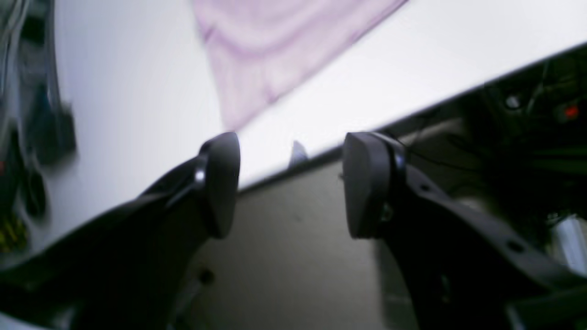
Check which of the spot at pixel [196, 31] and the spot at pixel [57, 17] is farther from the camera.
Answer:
The spot at pixel [57, 17].
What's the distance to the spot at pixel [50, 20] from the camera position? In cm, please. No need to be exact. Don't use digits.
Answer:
Forty-six centimetres.
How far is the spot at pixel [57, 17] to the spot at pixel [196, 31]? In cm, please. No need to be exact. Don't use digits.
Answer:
Thirty-five centimetres.
